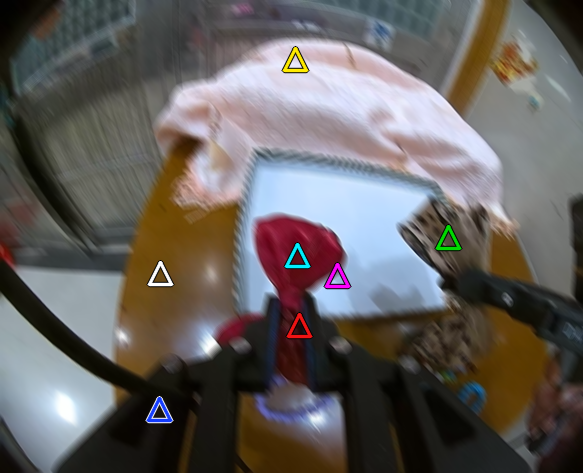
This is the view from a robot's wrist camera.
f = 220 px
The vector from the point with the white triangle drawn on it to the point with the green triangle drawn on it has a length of 282 millimetres.
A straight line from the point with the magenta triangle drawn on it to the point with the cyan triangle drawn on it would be 152 millimetres long.
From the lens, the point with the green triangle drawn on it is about 120 millimetres away.
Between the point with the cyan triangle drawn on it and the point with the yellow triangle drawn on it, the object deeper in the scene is the point with the yellow triangle drawn on it.
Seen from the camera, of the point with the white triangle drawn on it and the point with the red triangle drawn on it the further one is the point with the white triangle drawn on it.
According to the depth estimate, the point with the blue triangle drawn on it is 43 millimetres from the camera.
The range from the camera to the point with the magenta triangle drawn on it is 257 millimetres.
